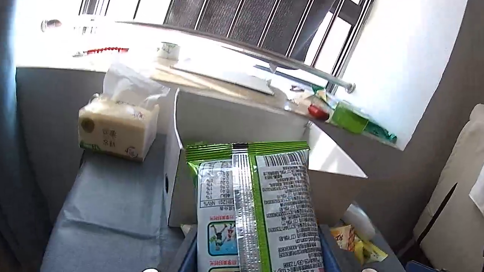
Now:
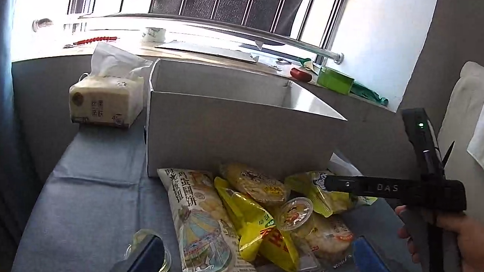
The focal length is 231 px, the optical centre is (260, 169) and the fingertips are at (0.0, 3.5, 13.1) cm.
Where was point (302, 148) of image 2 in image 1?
[324, 205]
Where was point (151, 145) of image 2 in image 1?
[174, 199]
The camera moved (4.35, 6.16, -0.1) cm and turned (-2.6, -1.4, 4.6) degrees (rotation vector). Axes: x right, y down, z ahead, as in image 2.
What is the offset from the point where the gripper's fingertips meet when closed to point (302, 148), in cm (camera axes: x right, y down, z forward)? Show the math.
Match in image 1: (324, 205)
Lens distortion: small
Without the rotation = (324, 205) rotated by (2.6, 1.4, -4.6) degrees = (332, 189)
Disparity in y = 189 - 148 = 41 px
Pixels from centre = 189 - 169 = 20 px
Depth = (focal length * move down - pixels from centre * move ahead) / disparity = (231 * 6.16 - 20 * (-0.1)) / 41 = (1422.96 - (-2)) / 41 = 1424.96 / 41 = 34.8 cm
Right of the camera: about 6.5 cm
Down from the camera: about -3.1 cm
From the fingertips = (right, down, depth) - fingertips = (6.5, -3.1, 34.8) - (0.0, 3.5, 13.1) = (6.5, -6.6, 21.7) cm
Between the fingers? no
